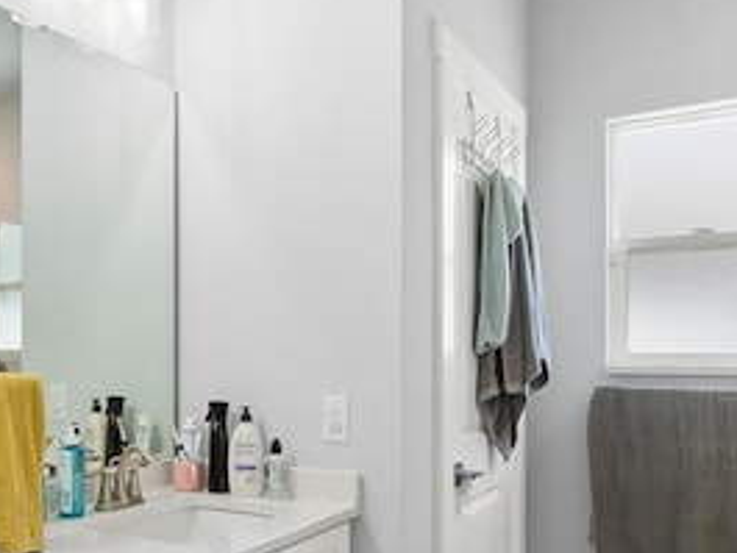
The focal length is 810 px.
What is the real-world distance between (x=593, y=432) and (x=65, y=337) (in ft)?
6.37

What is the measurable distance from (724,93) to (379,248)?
1.61m

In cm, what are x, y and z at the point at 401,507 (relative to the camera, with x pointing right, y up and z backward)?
(7, -58, -204)

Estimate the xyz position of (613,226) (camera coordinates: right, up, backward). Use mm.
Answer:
(854, 166, -3238)

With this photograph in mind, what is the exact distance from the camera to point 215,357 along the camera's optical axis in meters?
2.29

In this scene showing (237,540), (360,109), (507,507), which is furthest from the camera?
(507,507)

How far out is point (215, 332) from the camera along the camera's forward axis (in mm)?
2305

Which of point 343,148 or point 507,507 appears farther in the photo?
point 507,507

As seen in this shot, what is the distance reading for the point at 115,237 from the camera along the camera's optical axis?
7.20 ft

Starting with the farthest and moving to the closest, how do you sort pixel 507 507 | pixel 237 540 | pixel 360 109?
1. pixel 507 507
2. pixel 360 109
3. pixel 237 540

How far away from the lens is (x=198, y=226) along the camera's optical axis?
236cm

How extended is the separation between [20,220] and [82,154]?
0.30 metres

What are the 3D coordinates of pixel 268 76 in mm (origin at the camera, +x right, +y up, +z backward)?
(-293, 549, -2303)

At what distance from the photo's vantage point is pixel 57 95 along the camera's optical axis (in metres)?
2.03

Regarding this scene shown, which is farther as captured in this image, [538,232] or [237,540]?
[538,232]

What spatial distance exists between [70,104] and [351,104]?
0.73 metres

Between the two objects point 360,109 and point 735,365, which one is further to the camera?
point 735,365

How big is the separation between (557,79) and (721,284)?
0.95 meters

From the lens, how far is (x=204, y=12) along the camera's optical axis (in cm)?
242

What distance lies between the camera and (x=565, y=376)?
321cm

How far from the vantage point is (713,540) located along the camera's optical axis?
2.94 meters

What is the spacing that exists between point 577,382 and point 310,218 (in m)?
1.46

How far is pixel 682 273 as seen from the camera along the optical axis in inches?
125
